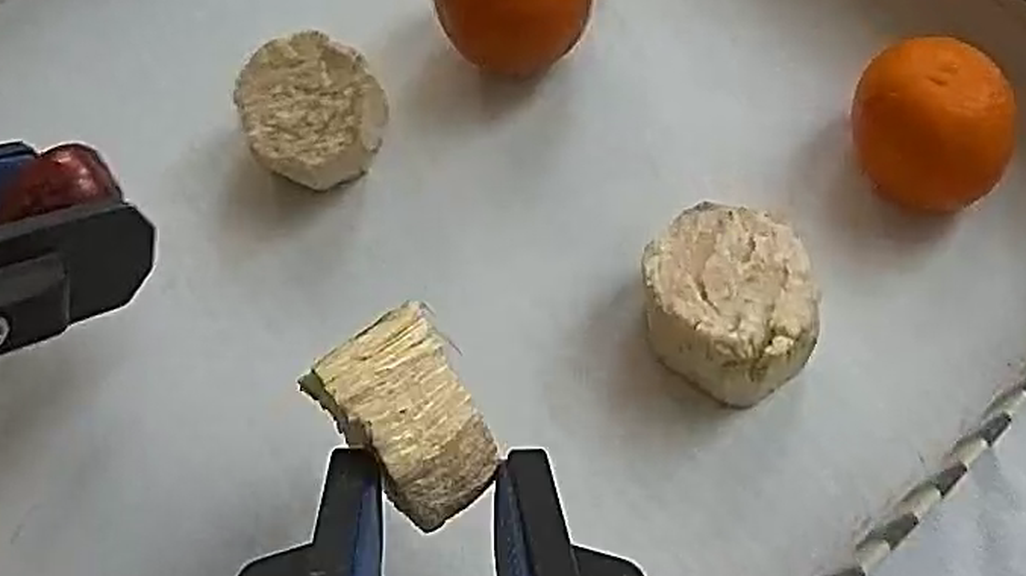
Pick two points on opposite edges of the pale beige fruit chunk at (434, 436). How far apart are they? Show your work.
Actual size ≈ 2.6 cm
Edge pixels: (354, 336), (481, 496)
Apparent size = sqrt((481 - 354)^2 + (496 - 336)^2) = 204 px
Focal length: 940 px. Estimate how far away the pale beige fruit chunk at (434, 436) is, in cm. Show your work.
Depth = focal length * actual size / apparent size = 940 * 2.6 / 204 = 12.0 cm
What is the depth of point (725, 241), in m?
0.146
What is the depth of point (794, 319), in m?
0.136
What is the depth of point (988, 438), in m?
0.109
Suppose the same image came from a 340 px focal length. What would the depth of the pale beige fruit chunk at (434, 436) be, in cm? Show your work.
Depth = focal length * actual size / apparent size = 340 * 2.6 / 204 = 4.3 cm
